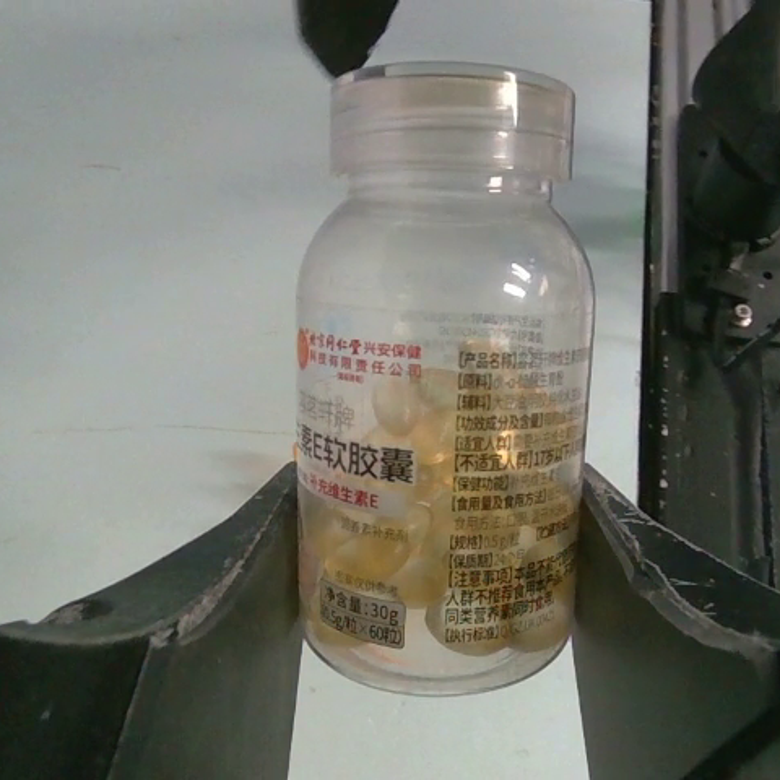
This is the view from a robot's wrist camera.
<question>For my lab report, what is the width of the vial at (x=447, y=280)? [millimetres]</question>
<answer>47 mm</answer>
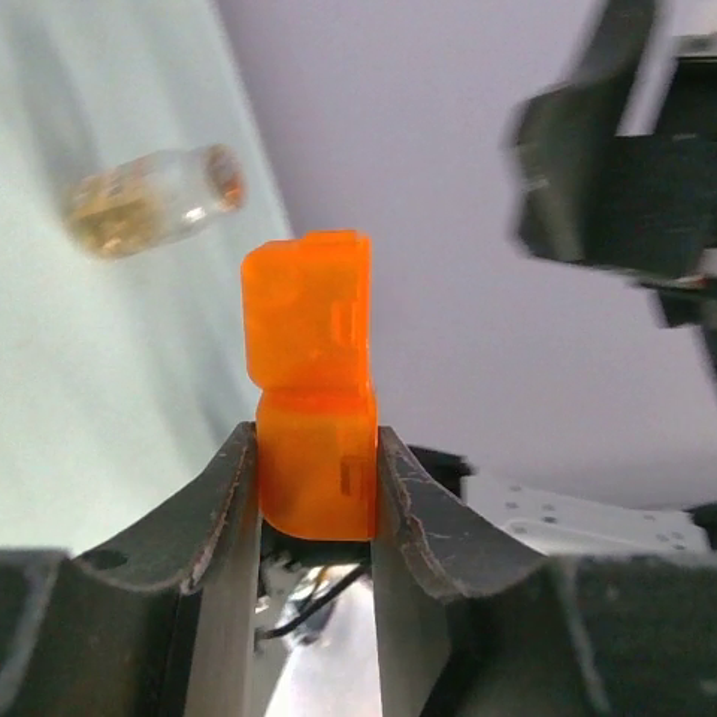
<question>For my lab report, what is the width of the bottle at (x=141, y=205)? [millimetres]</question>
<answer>48 mm</answer>
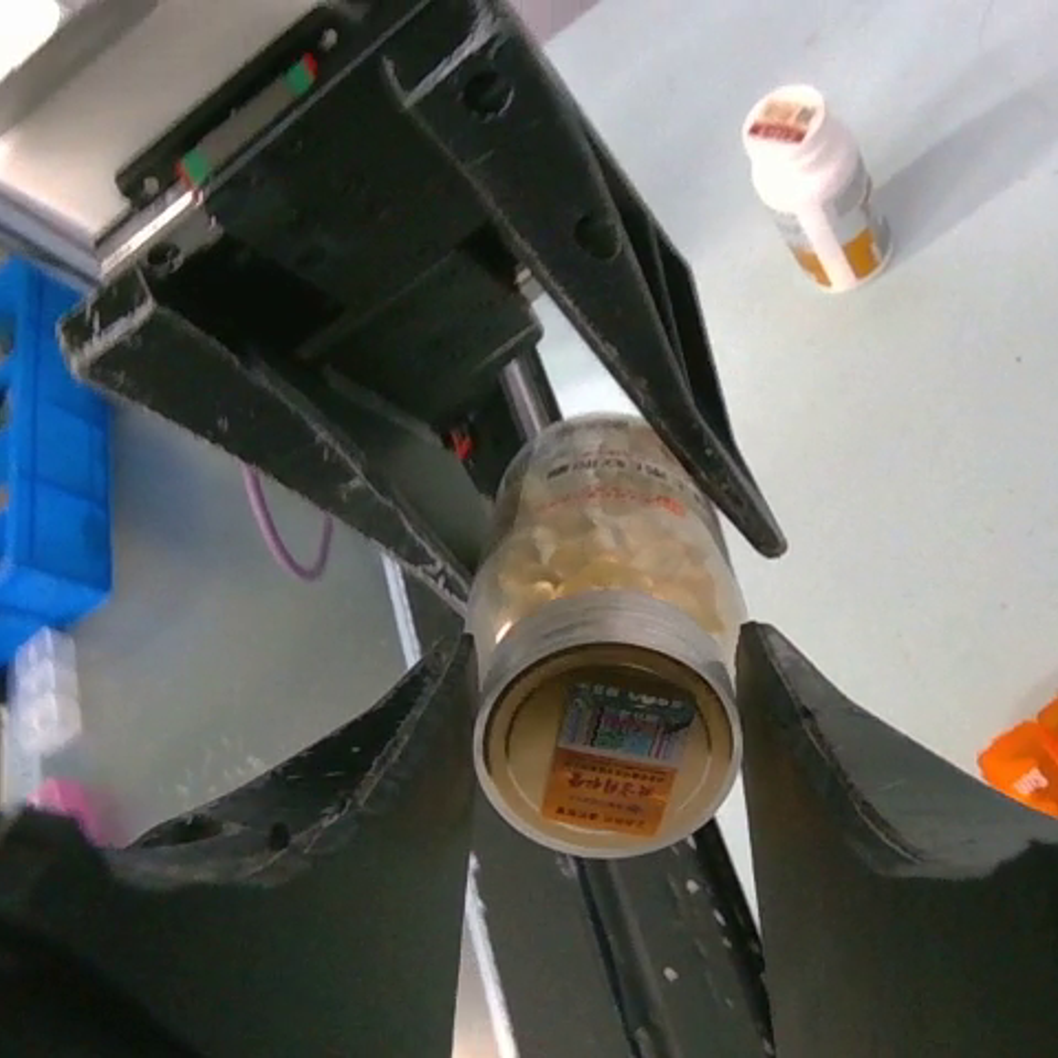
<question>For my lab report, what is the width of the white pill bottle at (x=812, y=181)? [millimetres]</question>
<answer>45 mm</answer>
